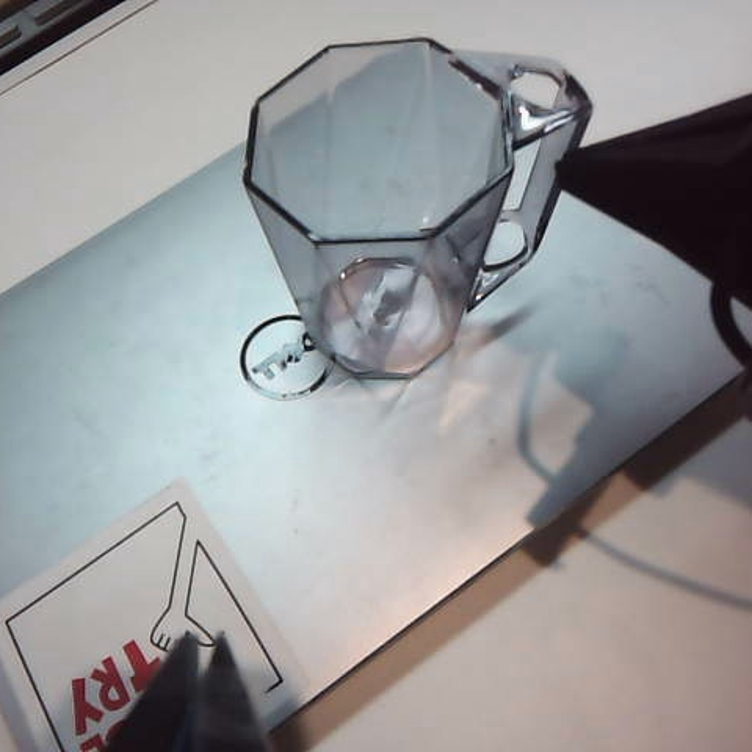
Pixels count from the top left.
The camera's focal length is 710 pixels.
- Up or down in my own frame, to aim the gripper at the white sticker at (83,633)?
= down
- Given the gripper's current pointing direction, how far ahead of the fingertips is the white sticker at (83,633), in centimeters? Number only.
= 11.8
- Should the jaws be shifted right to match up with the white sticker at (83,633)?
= No.
